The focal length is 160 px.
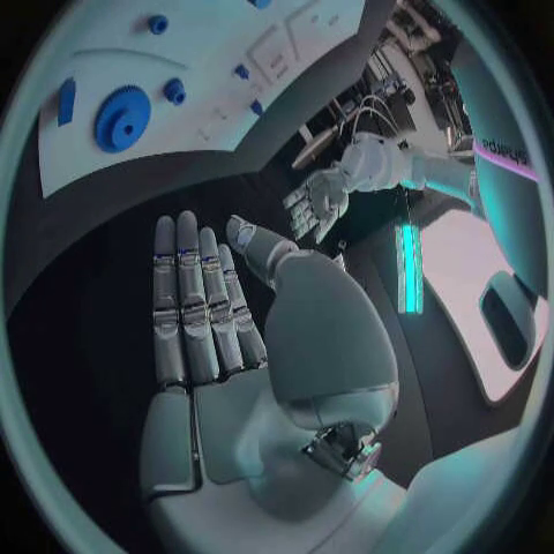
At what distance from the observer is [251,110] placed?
0.829 feet

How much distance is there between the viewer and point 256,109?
245mm

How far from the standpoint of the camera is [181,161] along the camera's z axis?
0.242 metres

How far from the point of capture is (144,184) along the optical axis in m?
0.199

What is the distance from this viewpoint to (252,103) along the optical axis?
23.5cm

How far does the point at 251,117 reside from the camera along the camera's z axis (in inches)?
10.90

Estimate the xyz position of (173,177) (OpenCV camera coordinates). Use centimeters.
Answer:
(-20.3, -16.5, 25.9)

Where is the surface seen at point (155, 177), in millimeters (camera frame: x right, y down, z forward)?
(-209, -143, 210)

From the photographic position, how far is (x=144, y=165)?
0.170 m

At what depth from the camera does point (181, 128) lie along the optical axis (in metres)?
0.169

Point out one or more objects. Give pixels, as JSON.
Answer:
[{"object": "gear", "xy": [120, 119]}]
